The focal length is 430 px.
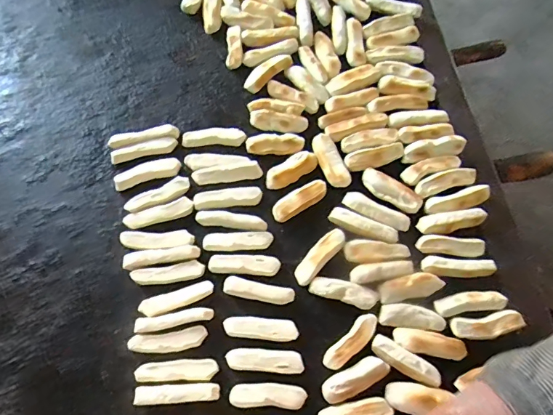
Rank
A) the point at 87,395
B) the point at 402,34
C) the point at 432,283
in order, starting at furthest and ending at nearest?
the point at 402,34, the point at 432,283, the point at 87,395

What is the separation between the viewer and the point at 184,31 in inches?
21.21

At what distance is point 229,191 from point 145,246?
3.96 inches

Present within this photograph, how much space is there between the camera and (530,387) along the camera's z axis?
0.281 meters

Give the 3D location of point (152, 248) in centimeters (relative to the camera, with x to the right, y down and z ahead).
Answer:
(-12.1, 4.1, 41.9)

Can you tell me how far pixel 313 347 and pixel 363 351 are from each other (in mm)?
47

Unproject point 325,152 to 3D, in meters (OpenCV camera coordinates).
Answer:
(0.054, -0.059, 0.467)

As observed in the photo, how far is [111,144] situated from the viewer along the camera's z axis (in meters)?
0.465

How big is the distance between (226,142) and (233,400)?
26.2 centimetres

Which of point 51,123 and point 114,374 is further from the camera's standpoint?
point 51,123

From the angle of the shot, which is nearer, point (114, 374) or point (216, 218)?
point (114, 374)

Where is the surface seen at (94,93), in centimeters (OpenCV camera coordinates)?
(-21.2, -13.2, 49.6)

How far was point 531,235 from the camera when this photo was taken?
1.550 m

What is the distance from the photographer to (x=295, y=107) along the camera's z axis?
488 mm

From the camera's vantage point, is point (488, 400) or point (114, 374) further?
point (114, 374)

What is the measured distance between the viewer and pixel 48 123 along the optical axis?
476 mm

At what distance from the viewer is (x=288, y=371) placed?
0.385 m

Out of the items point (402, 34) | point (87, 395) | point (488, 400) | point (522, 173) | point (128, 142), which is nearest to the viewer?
point (488, 400)

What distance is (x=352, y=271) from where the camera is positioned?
42.7cm

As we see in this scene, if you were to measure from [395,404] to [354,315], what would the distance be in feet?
0.275

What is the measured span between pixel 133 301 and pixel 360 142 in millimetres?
292

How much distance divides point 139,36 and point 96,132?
0.143 metres

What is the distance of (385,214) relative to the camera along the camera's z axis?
1.453ft
